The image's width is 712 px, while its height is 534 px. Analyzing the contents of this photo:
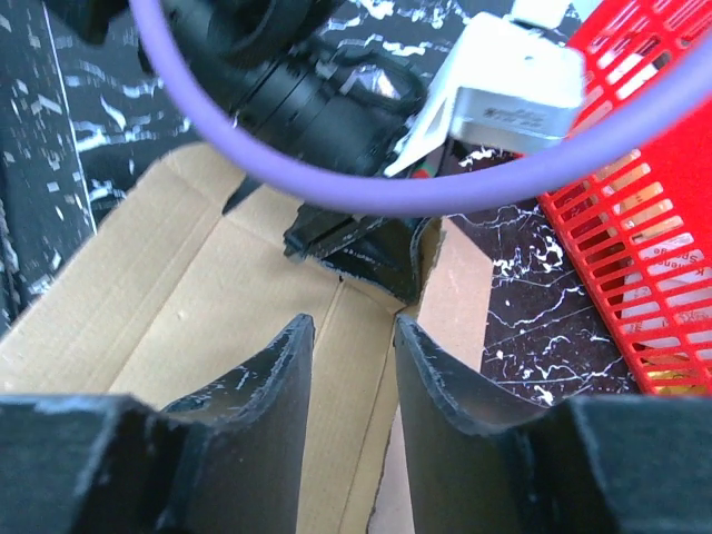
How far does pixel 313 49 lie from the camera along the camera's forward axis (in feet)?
0.614

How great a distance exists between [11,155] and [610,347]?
0.492m

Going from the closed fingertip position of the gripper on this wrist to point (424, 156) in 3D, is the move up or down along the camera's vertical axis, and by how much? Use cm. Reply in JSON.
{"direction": "up", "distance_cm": 6.7}

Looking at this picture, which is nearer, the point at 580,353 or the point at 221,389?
the point at 221,389

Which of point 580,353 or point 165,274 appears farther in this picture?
point 580,353

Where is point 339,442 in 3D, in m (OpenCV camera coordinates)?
(-0.012, 0.103, 0.263)

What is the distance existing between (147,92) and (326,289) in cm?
17.8

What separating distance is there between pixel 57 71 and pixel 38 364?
7.30 inches

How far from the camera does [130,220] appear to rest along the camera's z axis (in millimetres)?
241

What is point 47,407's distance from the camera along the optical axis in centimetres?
3.4

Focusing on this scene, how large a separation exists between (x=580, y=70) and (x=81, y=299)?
24.2 centimetres

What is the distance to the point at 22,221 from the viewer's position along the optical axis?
0.794 ft

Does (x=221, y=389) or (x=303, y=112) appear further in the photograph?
(x=303, y=112)

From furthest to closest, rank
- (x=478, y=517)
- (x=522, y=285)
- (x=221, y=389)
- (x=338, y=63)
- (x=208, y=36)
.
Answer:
1. (x=522, y=285)
2. (x=338, y=63)
3. (x=208, y=36)
4. (x=221, y=389)
5. (x=478, y=517)

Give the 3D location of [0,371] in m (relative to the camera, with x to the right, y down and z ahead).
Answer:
(-0.159, 0.044, 0.190)

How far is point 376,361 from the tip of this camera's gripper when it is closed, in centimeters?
15.2

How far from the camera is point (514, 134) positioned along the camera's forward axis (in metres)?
0.155

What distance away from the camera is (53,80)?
267 mm

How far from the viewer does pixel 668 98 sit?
65 millimetres

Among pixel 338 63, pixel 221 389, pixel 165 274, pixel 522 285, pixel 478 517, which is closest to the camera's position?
pixel 478 517

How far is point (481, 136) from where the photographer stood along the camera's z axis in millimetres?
159

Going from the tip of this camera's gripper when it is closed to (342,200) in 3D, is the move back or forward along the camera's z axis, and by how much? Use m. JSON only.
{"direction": "back", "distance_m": 0.061}

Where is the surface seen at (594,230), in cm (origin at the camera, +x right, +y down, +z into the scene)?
(21.1, -3.7, 39.0)

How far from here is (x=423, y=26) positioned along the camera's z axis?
0.466 m

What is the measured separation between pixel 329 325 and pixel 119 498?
252 mm

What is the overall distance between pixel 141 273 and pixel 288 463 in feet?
0.593

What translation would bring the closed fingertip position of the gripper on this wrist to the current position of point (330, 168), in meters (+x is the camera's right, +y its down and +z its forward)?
(-0.012, -0.066, 0.049)
